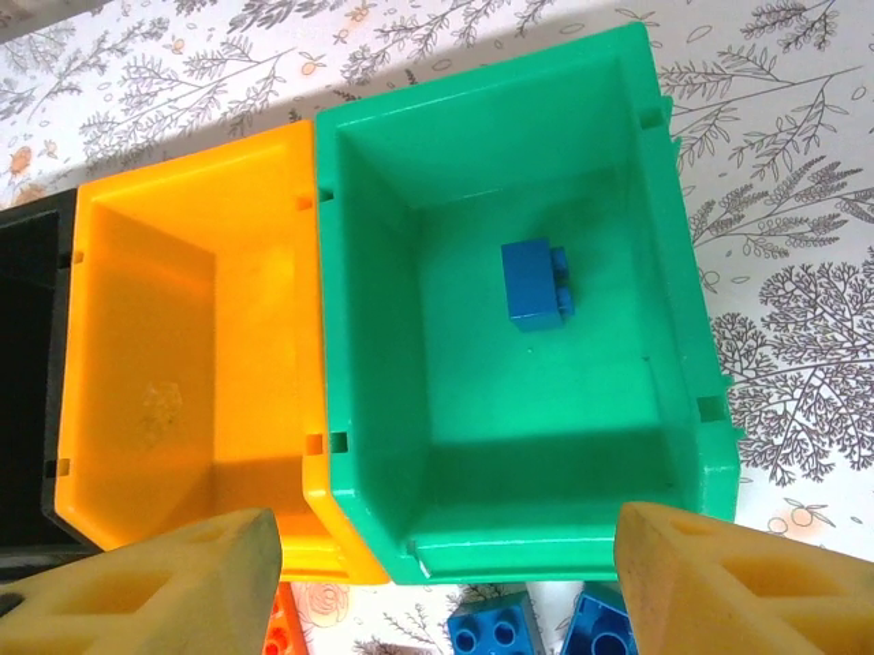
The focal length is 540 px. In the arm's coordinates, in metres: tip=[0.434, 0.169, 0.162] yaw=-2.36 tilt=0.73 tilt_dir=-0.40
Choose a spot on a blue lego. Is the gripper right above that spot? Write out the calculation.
Blue lego: pixel (536, 266)
Where the gripper would land: (554, 481)
Gap right in the picture ≈ 0.003 m
Gap up in the picture ≈ 0.083 m
Picture right, in the arm's axes = (cos(yaw), sin(yaw)) = (cos(-2.36), sin(-2.36)) = (-0.710, -0.704)
Picture up, in the arm's axes = (-sin(yaw), cos(yaw)) = (0.704, -0.710)
Move = gap right * picture right + gap up * picture up = 0.003 * (-0.710, -0.704) + 0.083 * (0.704, -0.710) = (0.056, -0.061) m
New position = tip + move = (0.434, 0.169) + (0.056, -0.061) = (0.490, 0.108) m
Length of the move = sqrt(0.056^2 + (-0.061)^2) = 0.083 m
Lined up (within 0.02 m)? 0.083 >= 0.02, so no
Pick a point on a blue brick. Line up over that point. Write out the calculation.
Blue brick: pixel (598, 631)
Where the gripper would land: (554, 481)
Gap right in the picture ≈ 0.014 m
Gap up in the picture ≈ -0.053 m
Picture right, in the arm's axes = (cos(yaw), sin(yaw)) = (cos(-2.36), sin(-2.36)) = (-0.710, -0.704)
Picture up, in the arm's axes = (-sin(yaw), cos(yaw)) = (0.704, -0.710)
Move = gap right * picture right + gap up * picture up = 0.014 * (-0.710, -0.704) + (-0.053) * (0.704, -0.710) = (-0.047, 0.028) m
New position = tip + move = (0.434, 0.169) + (-0.047, 0.028) = (0.387, 0.197) m
Length of the move = sqrt((-0.047)^2 + 0.028^2) = 0.055 m
Lined up to begin with (within 0.02 m)? 0.055 >= 0.02, so no
